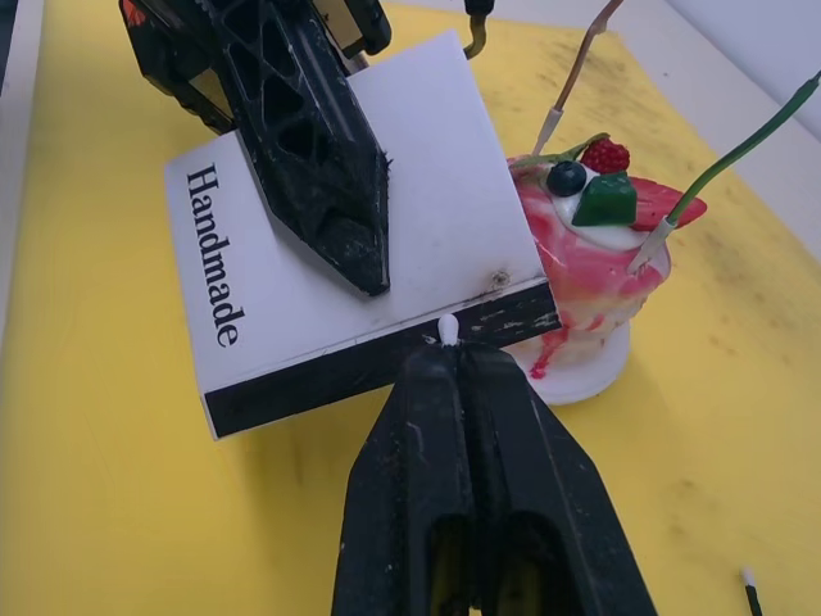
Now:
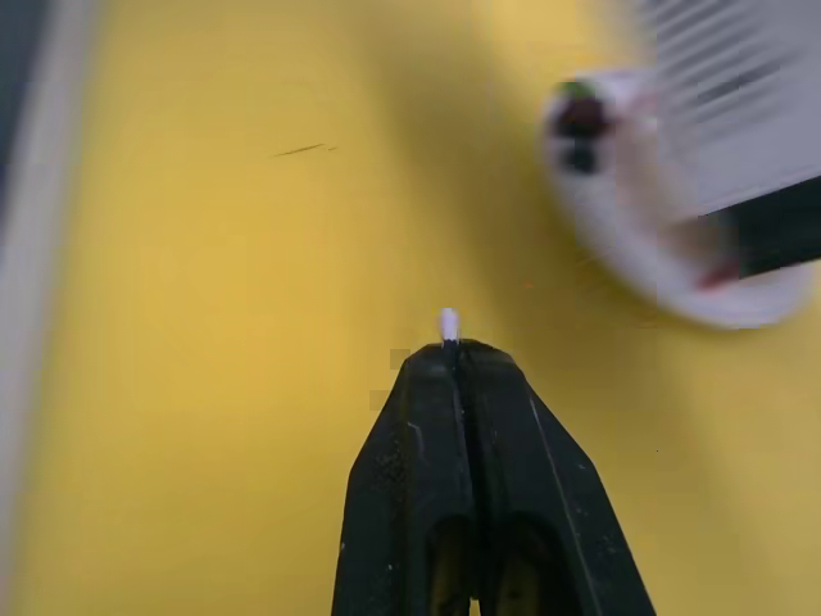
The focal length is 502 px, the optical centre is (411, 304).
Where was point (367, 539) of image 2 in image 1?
on the gripper
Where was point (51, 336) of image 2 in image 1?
out of view
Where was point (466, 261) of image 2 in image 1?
hidden
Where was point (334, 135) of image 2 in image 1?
hidden
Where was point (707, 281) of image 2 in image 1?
hidden
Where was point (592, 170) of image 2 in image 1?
hidden
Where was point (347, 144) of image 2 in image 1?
hidden
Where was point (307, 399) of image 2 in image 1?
[187, 542]
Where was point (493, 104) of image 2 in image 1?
hidden
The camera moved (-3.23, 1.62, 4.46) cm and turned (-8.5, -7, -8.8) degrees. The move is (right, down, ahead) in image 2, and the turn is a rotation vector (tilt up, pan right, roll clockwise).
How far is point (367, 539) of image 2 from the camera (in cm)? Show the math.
Same point in image 1: it moves with the camera, so can't triangulate
Depth ≈ 5.7 cm
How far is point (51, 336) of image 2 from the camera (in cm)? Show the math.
Same point in image 1: out of view, so can't triangulate
Depth ≈ 11.7 cm
